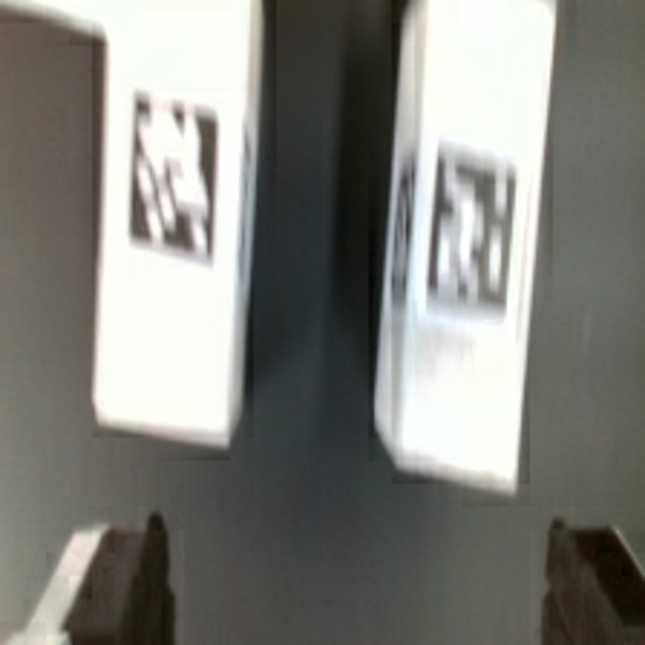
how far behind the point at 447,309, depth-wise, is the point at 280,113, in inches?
0.9
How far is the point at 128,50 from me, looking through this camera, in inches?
4.0
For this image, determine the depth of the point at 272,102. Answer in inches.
5.3
